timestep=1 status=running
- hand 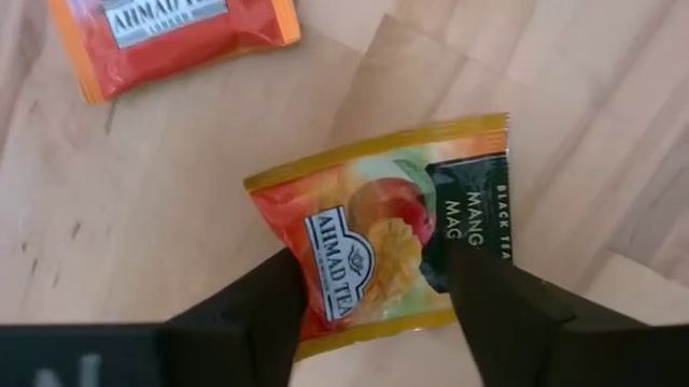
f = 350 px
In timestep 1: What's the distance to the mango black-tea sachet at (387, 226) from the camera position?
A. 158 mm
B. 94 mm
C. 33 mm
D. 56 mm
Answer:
B
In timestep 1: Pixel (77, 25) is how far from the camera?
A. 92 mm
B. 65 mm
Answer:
A
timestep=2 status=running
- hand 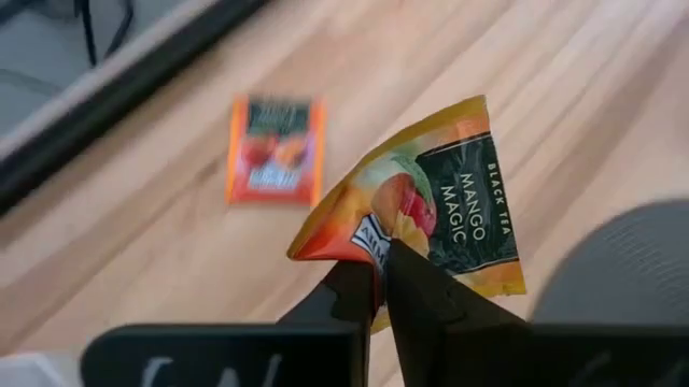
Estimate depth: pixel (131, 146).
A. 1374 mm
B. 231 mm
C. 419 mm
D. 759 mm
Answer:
B
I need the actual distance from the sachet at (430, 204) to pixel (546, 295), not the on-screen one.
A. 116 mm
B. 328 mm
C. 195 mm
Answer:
C
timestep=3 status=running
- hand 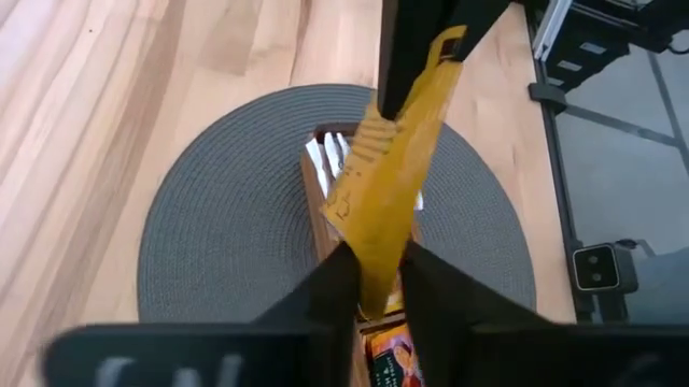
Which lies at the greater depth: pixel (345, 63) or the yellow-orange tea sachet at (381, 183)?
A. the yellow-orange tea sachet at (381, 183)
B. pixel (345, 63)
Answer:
B
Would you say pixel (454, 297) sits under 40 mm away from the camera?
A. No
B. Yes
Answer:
A
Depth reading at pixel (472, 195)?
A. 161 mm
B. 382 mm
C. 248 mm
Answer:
B
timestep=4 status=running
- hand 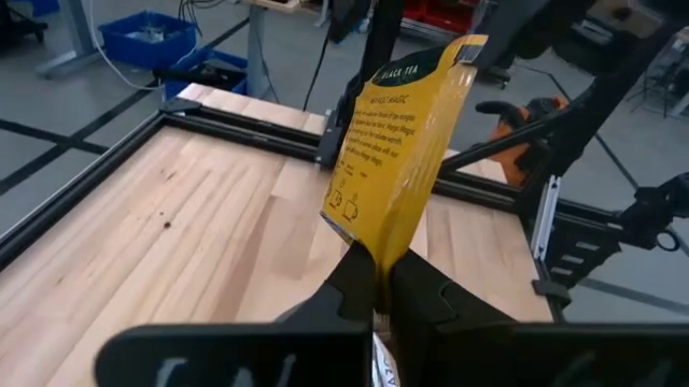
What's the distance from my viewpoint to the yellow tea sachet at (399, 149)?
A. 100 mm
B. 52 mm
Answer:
A
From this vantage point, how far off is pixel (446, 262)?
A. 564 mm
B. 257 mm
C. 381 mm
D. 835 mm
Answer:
A
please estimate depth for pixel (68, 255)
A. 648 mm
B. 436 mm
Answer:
B
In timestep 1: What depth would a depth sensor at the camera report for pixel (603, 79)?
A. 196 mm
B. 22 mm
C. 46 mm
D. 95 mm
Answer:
D
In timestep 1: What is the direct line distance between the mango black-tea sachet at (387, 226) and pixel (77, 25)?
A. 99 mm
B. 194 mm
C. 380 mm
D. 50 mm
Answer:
A
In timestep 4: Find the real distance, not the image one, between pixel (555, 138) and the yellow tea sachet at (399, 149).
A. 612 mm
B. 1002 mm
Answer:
A
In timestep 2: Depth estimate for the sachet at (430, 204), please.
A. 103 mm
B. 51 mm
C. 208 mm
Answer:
A
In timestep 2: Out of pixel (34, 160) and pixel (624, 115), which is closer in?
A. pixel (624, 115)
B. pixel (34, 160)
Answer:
B
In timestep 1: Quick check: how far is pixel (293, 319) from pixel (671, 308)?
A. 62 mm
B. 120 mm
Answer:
B
